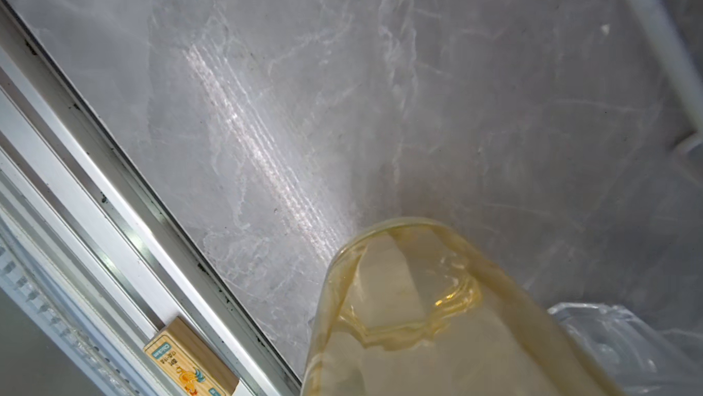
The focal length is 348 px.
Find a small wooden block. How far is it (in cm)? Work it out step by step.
Location: (190, 371)
Edges: (176, 384), (210, 350)
Apparent span = √((210 − 176)² + (384 − 350)²) = 48 px
True span ≈ 3.2 cm
Distance from the camera = focal length × true span ÷ apparent span = 348 × 3.2 ÷ 48 = 23.2 cm
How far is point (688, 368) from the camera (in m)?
0.17
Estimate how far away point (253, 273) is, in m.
0.20
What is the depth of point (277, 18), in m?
0.15
